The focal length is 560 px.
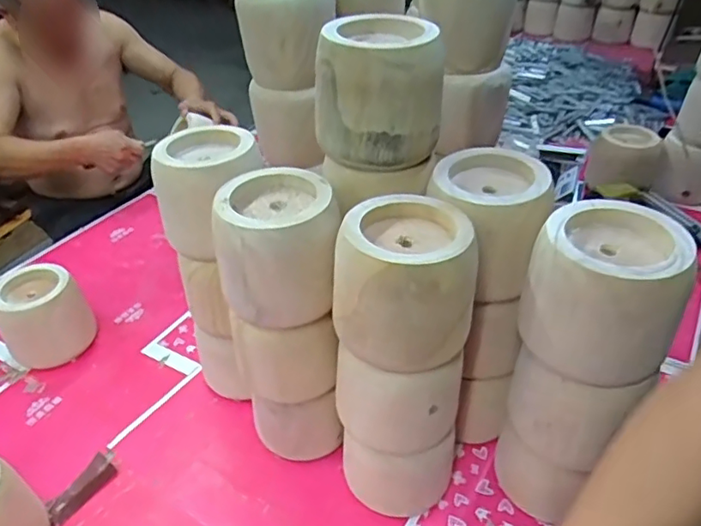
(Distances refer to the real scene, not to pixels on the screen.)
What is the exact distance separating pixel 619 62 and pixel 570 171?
81.6 centimetres

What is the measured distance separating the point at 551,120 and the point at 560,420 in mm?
1197

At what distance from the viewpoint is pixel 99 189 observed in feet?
4.84

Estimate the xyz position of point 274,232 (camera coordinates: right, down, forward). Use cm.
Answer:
(-7.1, -2.8, 52.5)

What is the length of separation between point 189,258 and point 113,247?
589 mm

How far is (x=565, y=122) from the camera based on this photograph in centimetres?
157.4

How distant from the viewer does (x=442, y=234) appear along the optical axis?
53.9 centimetres

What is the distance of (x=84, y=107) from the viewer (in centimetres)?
136.3

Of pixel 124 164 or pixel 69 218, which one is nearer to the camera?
pixel 124 164

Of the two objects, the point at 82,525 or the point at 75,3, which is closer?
the point at 82,525

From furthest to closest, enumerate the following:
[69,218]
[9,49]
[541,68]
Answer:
[541,68] → [69,218] → [9,49]

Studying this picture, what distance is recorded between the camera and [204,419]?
2.713ft

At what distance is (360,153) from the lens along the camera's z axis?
0.58 metres

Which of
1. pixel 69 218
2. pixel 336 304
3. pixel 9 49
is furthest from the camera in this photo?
pixel 69 218

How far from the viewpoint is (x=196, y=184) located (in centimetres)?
62.9

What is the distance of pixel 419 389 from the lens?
559 mm

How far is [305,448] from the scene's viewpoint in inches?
29.50

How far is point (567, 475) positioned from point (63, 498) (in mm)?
622

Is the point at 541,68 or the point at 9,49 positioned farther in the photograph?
the point at 541,68

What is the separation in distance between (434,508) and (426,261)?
39.5 cm

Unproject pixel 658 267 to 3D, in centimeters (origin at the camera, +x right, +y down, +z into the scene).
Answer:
(25.1, 0.4, 46.5)

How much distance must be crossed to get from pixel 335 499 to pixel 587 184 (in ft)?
2.92

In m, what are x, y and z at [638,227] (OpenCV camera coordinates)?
(0.268, -0.033, 0.532)
